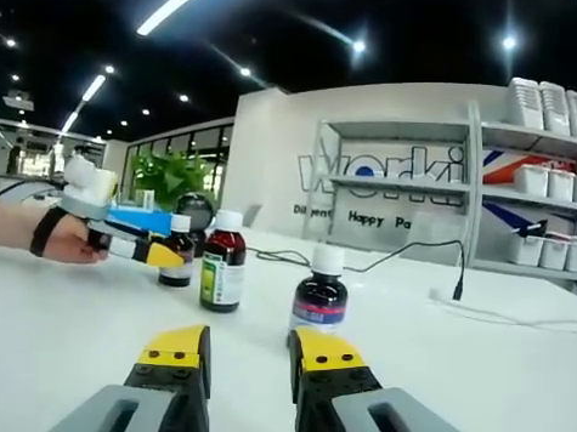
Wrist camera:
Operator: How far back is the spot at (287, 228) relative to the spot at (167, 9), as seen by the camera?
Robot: about 1.65 m
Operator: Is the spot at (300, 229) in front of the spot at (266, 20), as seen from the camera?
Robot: no
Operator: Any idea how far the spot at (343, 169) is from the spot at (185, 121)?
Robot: about 3.78 m
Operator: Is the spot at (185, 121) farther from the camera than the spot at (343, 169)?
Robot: yes
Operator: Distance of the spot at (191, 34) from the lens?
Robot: about 2.30 m
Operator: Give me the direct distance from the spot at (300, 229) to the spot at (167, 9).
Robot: about 2.85 m
